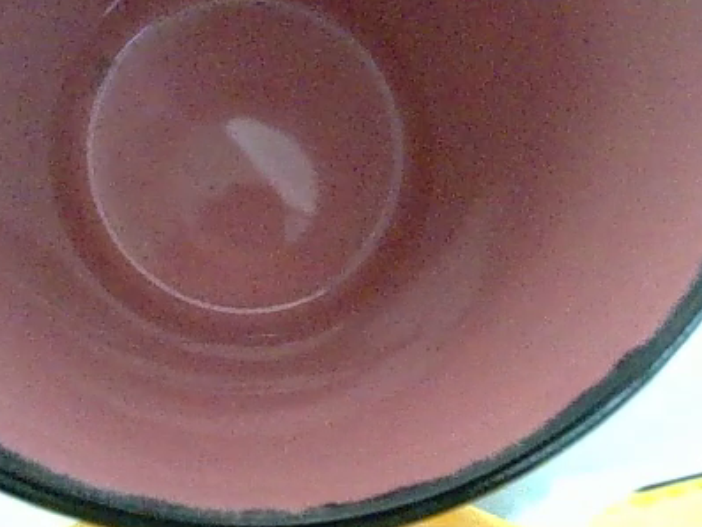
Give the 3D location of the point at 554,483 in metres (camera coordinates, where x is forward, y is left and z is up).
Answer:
(0.682, -0.197, -0.215)

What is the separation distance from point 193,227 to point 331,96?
4.1 centimetres

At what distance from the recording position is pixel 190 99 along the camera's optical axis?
14.5 centimetres

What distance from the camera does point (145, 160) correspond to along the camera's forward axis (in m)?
0.143

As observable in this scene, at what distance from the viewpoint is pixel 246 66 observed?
0.147 metres

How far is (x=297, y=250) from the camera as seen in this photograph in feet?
0.497

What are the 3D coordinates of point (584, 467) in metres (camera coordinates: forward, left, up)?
(0.666, -0.220, -0.194)

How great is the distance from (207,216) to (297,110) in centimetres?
3.0

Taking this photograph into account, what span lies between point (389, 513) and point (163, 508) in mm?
16

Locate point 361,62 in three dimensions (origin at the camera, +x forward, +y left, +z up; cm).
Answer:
(14.9, -0.2, 4.2)

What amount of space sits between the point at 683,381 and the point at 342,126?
559 millimetres

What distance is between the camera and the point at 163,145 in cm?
14.4

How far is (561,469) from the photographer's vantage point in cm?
67.6

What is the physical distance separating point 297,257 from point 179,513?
10.5 cm

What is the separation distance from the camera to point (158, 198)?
0.472 ft

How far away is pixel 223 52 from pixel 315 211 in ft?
0.126

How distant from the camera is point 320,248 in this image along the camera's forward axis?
0.499 feet

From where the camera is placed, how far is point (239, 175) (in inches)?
5.84
